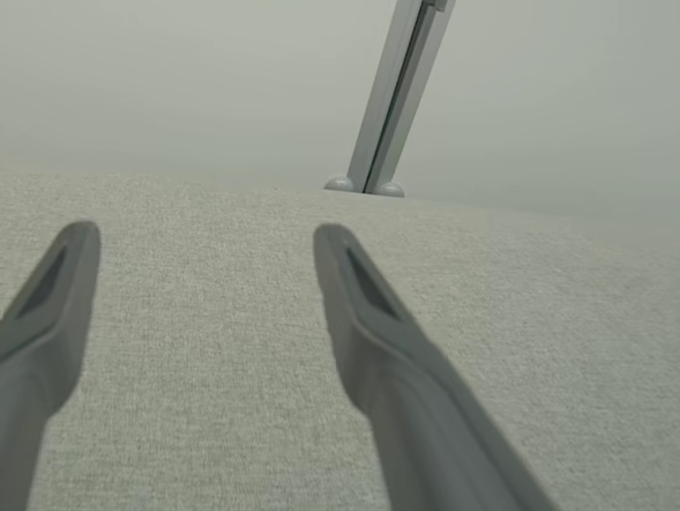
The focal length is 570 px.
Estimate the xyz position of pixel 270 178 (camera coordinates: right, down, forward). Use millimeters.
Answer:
(-90, -104, 750)

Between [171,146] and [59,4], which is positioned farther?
[171,146]

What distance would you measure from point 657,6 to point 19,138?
80.0cm

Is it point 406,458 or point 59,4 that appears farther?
point 59,4

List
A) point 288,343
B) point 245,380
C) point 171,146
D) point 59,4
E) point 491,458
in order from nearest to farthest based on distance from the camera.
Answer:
point 491,458, point 245,380, point 288,343, point 59,4, point 171,146

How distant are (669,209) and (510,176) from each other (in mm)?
256

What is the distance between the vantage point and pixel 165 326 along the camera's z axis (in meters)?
0.269

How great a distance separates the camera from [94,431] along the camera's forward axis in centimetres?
21.2

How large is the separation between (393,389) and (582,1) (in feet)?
2.486

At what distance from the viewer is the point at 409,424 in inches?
2.85

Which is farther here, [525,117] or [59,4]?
[525,117]

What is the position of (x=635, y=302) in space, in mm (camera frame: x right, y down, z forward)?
(184, 28, 401)

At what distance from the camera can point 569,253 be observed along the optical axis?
0.446m

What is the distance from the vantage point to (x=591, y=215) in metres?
0.891

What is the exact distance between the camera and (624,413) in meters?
0.304

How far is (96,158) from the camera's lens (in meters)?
0.674

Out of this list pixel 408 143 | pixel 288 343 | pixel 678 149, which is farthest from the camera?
pixel 678 149

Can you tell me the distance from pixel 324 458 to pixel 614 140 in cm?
73.9

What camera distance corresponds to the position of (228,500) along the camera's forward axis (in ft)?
0.681

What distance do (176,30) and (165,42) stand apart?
19 millimetres

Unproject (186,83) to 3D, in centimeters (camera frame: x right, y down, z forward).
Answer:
(-18.3, -20.9, 65.3)

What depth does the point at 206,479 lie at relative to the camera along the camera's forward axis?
21.1 centimetres

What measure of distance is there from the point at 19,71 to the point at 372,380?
0.685 meters
